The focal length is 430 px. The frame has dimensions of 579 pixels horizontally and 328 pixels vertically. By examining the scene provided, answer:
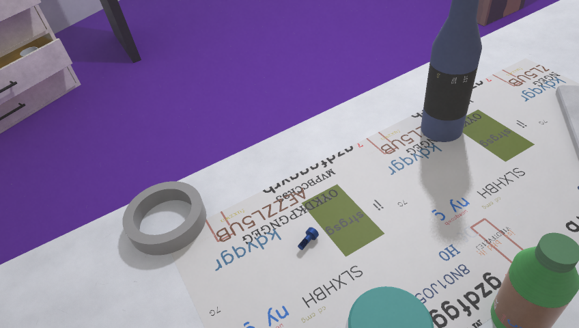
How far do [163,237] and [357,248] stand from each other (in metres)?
0.236

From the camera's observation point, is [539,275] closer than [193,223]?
Yes

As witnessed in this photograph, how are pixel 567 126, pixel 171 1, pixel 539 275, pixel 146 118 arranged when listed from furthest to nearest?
1. pixel 171 1
2. pixel 146 118
3. pixel 567 126
4. pixel 539 275

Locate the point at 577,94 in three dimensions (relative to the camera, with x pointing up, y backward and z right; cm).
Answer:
(10.5, -64.6, 43.5)

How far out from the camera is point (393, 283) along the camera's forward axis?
47.3 centimetres

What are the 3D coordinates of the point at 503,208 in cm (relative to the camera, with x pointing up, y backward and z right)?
(-5.5, -52.8, 26.4)

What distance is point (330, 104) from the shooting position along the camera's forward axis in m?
1.786

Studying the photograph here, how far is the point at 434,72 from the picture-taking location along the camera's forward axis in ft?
1.833

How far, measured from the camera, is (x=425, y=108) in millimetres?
609

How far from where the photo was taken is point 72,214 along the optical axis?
4.930ft

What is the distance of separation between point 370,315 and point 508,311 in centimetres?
17.0

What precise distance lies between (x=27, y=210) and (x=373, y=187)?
4.718 ft

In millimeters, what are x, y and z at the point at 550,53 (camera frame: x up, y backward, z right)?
(193, -749, 457)

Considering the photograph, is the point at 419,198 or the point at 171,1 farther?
the point at 171,1

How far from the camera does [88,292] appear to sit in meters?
0.507

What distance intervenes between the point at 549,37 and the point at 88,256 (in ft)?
2.785

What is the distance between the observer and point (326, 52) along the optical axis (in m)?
2.080

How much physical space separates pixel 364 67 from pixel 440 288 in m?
1.606

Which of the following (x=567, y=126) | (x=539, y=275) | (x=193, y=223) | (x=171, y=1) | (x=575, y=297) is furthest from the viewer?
(x=171, y=1)

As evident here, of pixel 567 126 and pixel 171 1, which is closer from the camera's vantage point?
pixel 567 126

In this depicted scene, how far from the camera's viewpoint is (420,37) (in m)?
2.090

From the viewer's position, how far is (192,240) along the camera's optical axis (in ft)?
1.780
